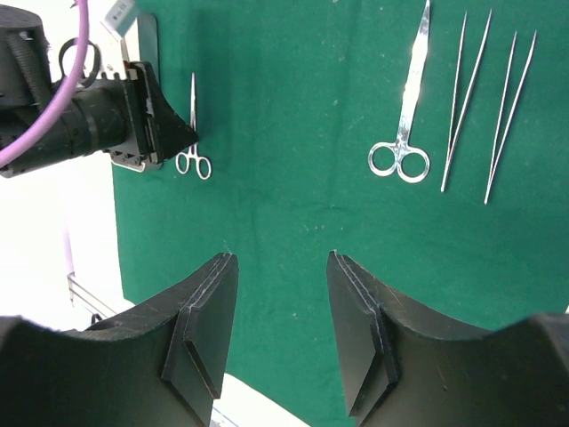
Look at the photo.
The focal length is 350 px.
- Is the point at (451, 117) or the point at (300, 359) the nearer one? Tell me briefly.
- The point at (451, 117).
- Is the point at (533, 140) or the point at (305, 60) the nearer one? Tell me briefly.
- The point at (533, 140).
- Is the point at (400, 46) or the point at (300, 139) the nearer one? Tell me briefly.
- The point at (400, 46).
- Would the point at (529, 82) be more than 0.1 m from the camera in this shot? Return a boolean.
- true
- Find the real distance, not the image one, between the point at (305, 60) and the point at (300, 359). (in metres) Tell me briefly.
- 0.339 m or so.
